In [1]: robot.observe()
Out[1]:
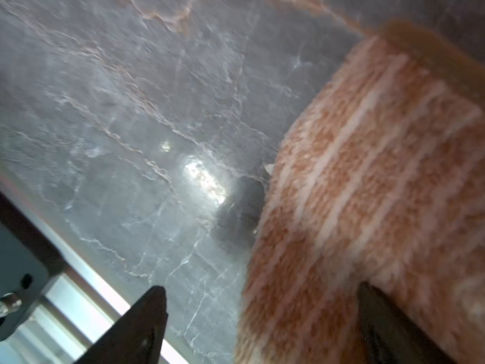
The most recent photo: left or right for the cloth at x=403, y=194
Right.
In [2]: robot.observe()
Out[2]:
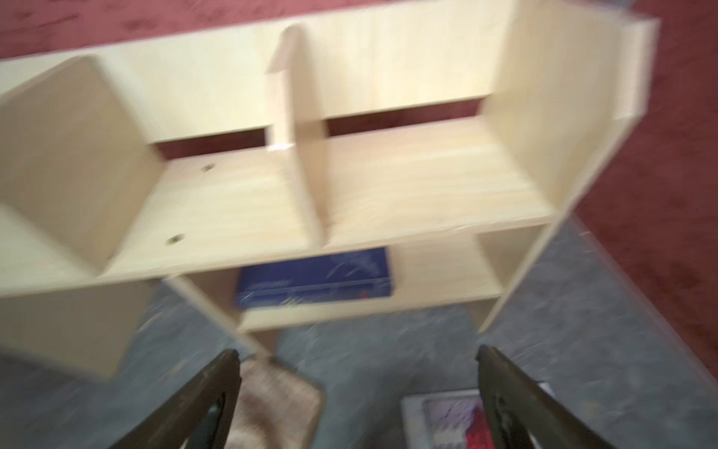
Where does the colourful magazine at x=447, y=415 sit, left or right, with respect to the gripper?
Right.
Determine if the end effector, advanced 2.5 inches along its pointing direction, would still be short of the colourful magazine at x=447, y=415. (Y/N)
Y.
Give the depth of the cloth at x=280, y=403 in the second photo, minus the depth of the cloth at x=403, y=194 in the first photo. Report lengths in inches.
10.0 inches.
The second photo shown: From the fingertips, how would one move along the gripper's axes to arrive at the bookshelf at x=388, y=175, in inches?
1.3 inches right, 0.5 inches up, 7.2 inches forward.
